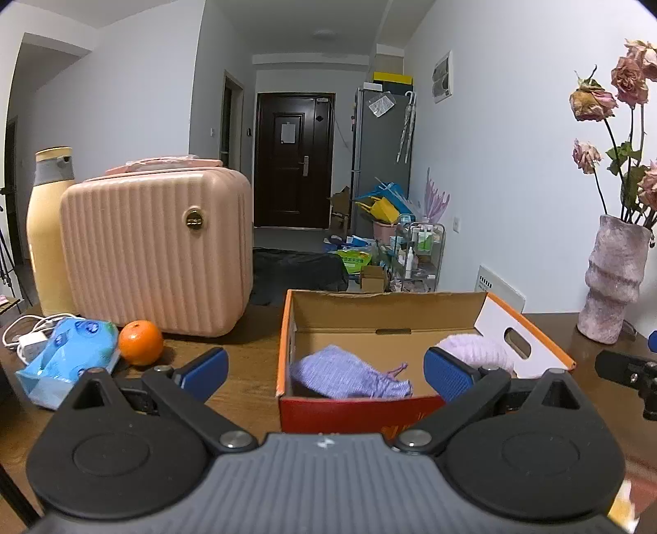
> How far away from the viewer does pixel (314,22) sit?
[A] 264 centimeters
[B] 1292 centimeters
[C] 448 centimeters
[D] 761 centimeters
[A] 264 centimeters
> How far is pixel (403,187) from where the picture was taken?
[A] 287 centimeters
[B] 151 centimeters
[A] 287 centimeters
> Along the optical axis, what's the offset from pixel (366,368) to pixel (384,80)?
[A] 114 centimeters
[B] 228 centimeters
[B] 228 centimeters
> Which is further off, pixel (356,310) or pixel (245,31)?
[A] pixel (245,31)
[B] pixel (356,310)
[A] pixel (245,31)
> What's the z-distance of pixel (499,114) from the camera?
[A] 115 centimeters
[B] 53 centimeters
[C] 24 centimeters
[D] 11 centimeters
[A] 115 centimeters
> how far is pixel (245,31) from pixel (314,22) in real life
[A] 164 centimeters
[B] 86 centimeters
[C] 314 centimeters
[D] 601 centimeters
[B] 86 centimeters
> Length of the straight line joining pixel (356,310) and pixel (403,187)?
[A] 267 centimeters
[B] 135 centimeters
[A] 267 centimeters
